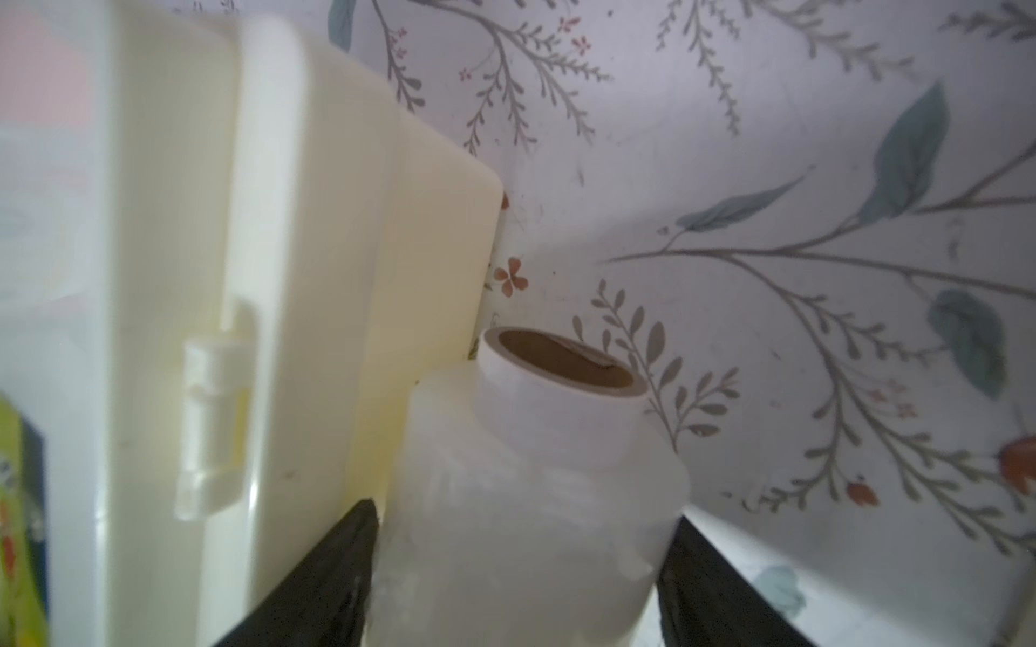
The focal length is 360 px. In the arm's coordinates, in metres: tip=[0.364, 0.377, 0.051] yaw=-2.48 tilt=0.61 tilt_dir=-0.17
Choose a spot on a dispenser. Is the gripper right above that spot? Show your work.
Dispenser: at (313, 253)
Where the gripper would land: (515, 524)
Gap right in the image ~ -0.019 m
Gap up in the image ~ 0.062 m
Image right, in the arm's axes = (cos(yaw), sin(yaw)) = (cos(-2.48), sin(-2.48)) = (-0.789, -0.614)
Image up, in the arm's axes = (-sin(yaw), cos(yaw)) = (0.614, -0.789)
Move = gap right * image right + gap up * image up = -0.019 * (-0.789, -0.614) + 0.062 * (0.614, -0.789) = (0.053, -0.037) m
New position = tip + move = (0.364, 0.377) + (0.053, -0.037) = (0.417, 0.340) m
Distance to move = sqrt(0.053**2 + (-0.037)**2) = 0.065 m
Lined up (within 0.02 m)? 0.065 >= 0.02, so no
